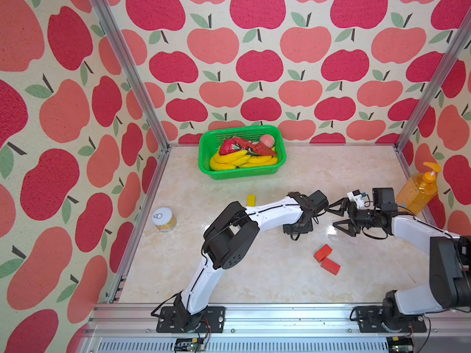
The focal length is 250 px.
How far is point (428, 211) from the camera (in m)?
1.055
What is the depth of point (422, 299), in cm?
55.5
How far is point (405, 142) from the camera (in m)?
1.233
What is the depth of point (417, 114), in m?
1.105
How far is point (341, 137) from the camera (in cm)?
125.3
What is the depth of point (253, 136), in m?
1.204
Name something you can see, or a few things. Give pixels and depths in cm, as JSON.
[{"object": "yellow banana bunch", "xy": [234, 160], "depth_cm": 106.4}, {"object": "aluminium front rail", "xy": [460, 337], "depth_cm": 77.7}, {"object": "small tin can", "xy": [163, 218], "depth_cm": 91.8}, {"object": "pink peach", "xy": [268, 139], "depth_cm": 115.6}, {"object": "red snack bag", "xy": [236, 144], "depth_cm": 109.9}, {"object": "green plastic basket", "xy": [211, 139], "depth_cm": 115.3}]
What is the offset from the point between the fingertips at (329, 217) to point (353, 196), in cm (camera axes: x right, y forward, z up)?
8.8, -0.1, 7.6
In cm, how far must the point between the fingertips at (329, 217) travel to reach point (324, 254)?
13.1
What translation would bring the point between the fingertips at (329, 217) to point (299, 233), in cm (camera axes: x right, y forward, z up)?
-11.5, -7.1, -3.9
